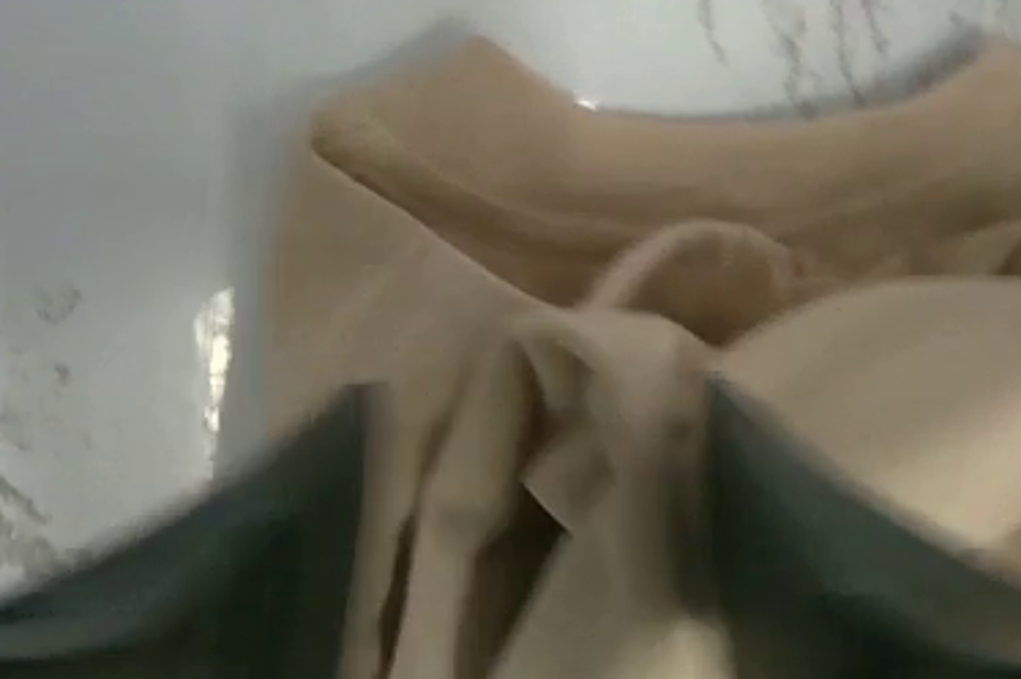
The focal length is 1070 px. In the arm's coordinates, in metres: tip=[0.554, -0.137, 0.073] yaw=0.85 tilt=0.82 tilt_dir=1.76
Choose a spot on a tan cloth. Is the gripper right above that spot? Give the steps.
Tan cloth: at (435, 279)
Spot straight below the gripper: (512, 390)
Offset right in the picture ≈ 0.000 m
Offset up in the picture ≈ 0.011 m
Picture right, in the arm's axes = (cos(yaw), sin(yaw)) = (cos(0.85), sin(0.85)) = (0.660, 0.751)
Picture up, in the arm's axes = (-sin(yaw), cos(yaw)) = (-0.751, 0.660)
Move = offset right × picture right + offset up × picture up = 0.000 × (0.660, 0.751) + 0.011 × (-0.751, 0.660) = (-0.008, 0.007) m
Goal = tip + move = (0.554, -0.137) + (-0.008, 0.007) = (0.546, -0.130) m
Length of the move = √((-0.008)² + 0.007²) = 0.011 m
Lined up (within 0.02 m)? 0.011 < 0.02, so yes
